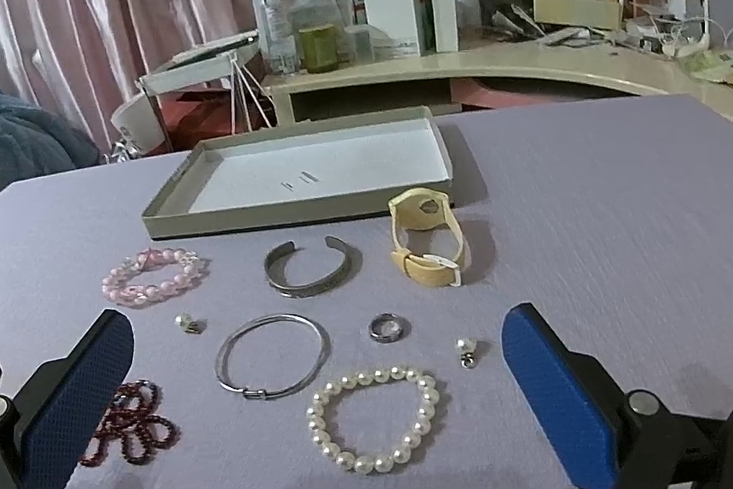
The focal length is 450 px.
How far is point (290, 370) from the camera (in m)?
0.256
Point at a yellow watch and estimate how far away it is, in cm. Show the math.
Location: (421, 211)
Edge pixels: (393, 239), (462, 236)
Span in the image = √((462 − 393)² + (239 − 236)²) = 69 px
True span ≈ 5.6 cm
Depth = focal length × true span / span in the image = 450 × 5.6 / 69 = 36.5 cm
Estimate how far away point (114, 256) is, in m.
0.412
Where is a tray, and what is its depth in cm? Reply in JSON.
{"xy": [341, 168], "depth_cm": 48.2}
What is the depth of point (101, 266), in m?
0.401
